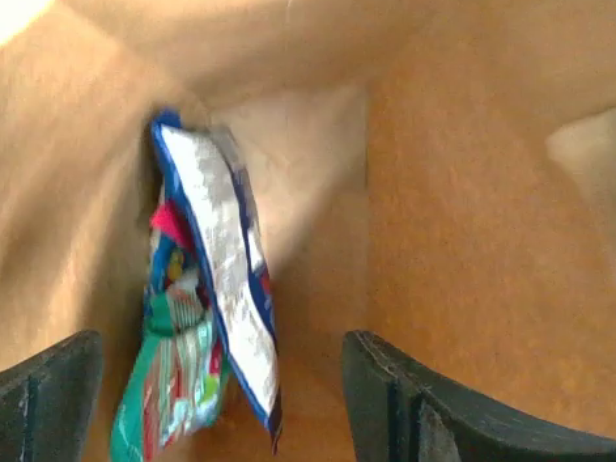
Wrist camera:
The side offset from the fingertips to the teal wrapper near (168,385) works out to 3.6 centimetres left.
